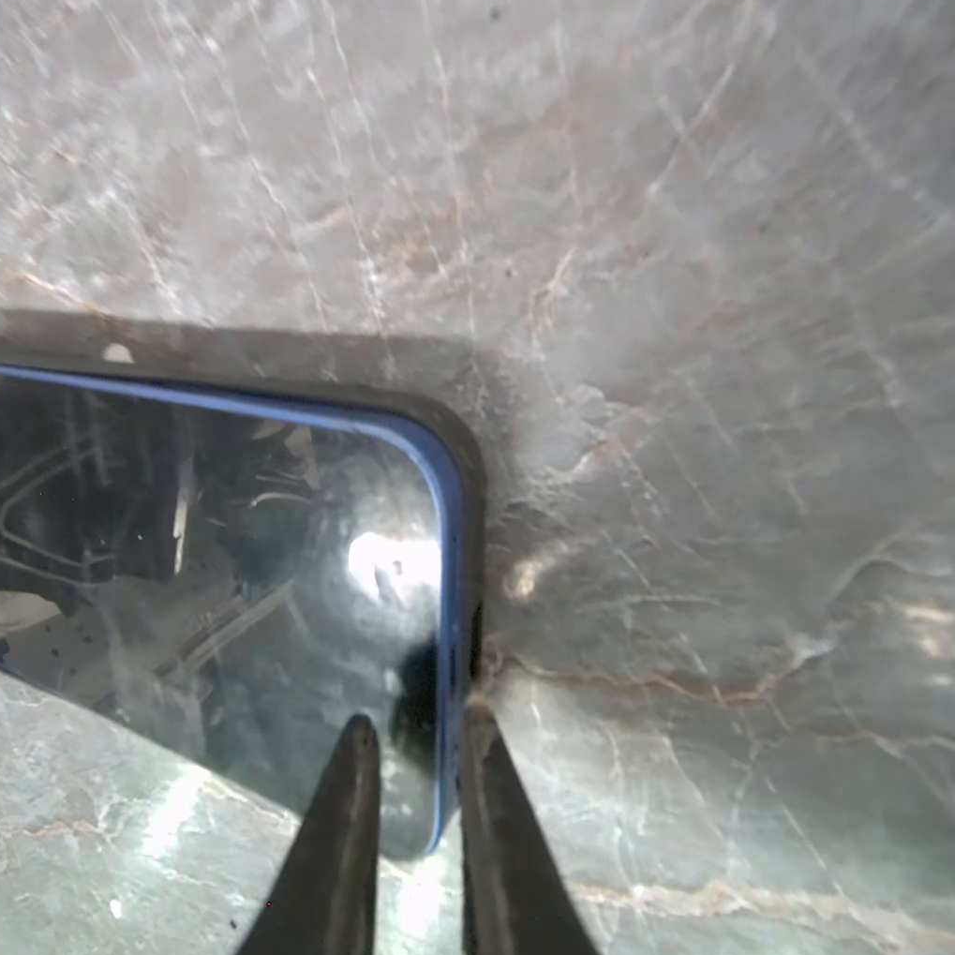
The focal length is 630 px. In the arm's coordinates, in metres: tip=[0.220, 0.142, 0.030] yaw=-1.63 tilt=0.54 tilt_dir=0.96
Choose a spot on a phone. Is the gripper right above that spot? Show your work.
Phone: at (175, 532)
Spot straight below the gripper: (431, 719)
Gap right in the picture ≈ -0.050 m
Gap up in the picture ≈ 0.021 m
Picture right, in the arm's axes = (cos(yaw), sin(yaw)) = (cos(-1.63), sin(-1.63)) = (-0.059, -0.998)
Picture up, in the arm's axes = (-sin(yaw), cos(yaw)) = (0.998, -0.059)
Move = gap right × picture right + gap up × picture up = -0.050 × (-0.059, -0.998) + 0.021 × (0.998, -0.059) = (0.024, 0.049) m
New position = tip + move = (0.220, 0.142) + (0.024, 0.049) = (0.244, 0.191) m
Length of the move = √(0.024² + 0.049²) = 0.055 m
Lined up (within 0.02 m)? 0.055 ≥ 0.02, so no
